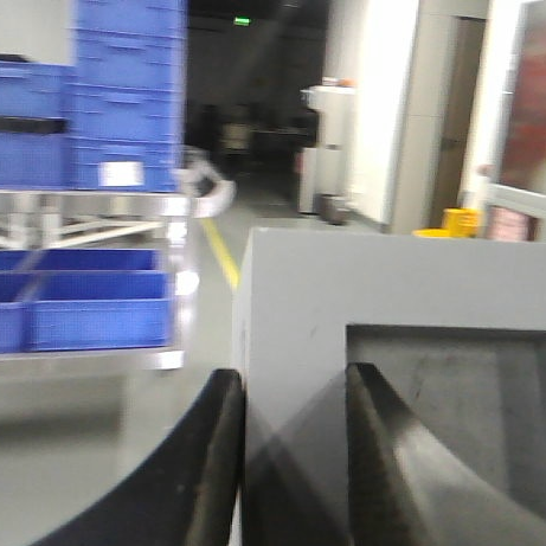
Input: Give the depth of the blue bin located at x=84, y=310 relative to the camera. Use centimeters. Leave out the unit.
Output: 183.2
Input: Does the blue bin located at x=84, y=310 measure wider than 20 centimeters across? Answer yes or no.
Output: yes
